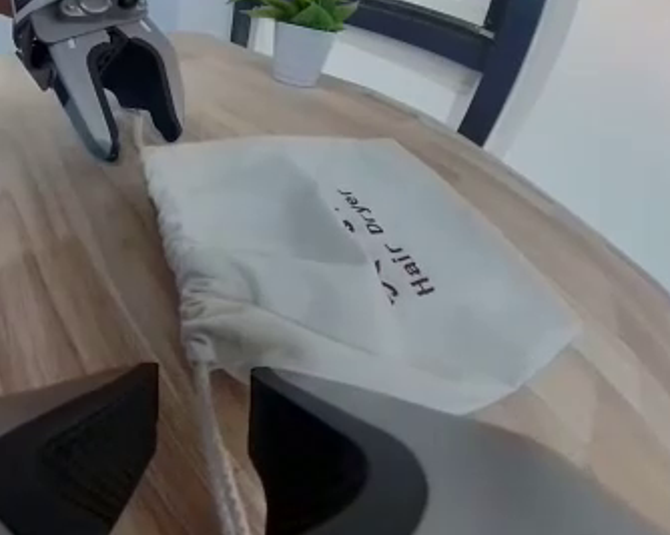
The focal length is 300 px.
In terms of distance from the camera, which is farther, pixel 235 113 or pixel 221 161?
pixel 235 113

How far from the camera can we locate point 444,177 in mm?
358

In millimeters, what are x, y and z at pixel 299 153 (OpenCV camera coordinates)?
(-27, -100, 260)

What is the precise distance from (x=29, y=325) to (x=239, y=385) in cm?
10.4

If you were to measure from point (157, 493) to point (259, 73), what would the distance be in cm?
58.3

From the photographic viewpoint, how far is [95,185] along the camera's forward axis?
0.537 feet

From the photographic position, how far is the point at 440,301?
0.202 metres

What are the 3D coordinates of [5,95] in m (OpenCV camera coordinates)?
(-0.410, -0.226, 0.196)

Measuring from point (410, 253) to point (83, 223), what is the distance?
22.0 cm

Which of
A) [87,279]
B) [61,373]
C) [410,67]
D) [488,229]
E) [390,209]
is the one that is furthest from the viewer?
[410,67]

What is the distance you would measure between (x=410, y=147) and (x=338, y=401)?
37.3 centimetres

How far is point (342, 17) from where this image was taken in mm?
387

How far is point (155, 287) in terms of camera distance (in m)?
0.137

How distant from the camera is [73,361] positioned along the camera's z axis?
9.6 cm

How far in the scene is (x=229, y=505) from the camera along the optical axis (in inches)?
3.70

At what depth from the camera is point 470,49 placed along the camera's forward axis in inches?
26.64

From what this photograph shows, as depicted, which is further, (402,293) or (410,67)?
(410,67)

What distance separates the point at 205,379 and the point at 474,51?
2.942ft

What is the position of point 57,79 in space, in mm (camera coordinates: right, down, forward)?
(-186, -136, 127)

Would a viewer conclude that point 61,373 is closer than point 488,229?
Yes

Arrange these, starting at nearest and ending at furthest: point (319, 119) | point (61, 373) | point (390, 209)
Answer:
point (61, 373) < point (390, 209) < point (319, 119)

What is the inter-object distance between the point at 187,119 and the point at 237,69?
0.271 metres

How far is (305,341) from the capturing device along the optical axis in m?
0.133
